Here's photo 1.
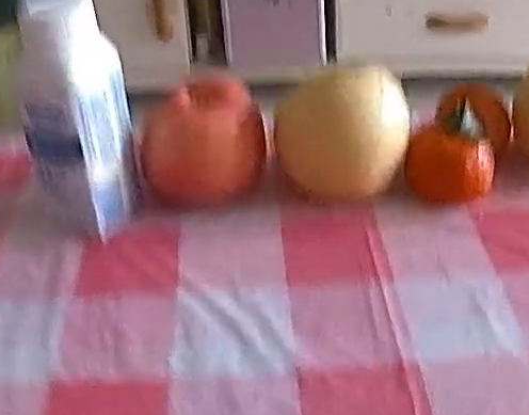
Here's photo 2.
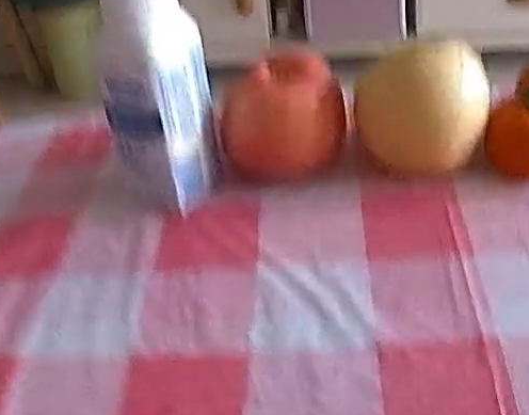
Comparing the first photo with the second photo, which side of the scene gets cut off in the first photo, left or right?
left
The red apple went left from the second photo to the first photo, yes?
yes
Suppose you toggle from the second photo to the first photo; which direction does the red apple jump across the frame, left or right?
left
